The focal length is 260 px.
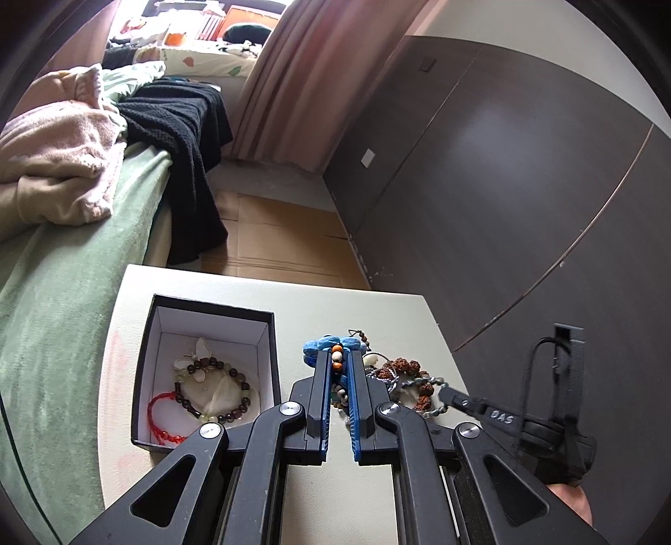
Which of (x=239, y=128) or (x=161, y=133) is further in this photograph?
(x=239, y=128)

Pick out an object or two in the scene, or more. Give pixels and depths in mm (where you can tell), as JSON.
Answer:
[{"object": "white butterfly charm", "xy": [203, 348], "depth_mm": 207}, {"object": "red cord bracelet", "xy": [162, 415]}]

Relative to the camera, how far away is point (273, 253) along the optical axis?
100.2 centimetres

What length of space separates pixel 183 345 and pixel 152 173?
361mm

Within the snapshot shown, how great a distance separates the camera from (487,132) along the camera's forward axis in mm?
625

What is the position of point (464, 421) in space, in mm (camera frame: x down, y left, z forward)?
(178, -174, 291)

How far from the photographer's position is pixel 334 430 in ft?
0.735

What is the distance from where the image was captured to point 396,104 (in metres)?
1.011

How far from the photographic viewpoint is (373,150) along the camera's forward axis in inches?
46.03

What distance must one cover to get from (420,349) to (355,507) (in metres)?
0.228

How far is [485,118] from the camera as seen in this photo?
24.49 inches

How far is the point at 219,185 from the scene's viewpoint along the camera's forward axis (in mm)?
1126

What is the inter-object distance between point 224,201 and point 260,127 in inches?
20.76

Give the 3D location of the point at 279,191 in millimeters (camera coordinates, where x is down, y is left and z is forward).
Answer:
(-547, 317, 1319)

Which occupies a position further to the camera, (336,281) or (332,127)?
(332,127)

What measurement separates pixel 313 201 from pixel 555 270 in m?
1.245

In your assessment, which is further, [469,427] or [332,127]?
[332,127]

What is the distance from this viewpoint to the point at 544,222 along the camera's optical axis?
494mm
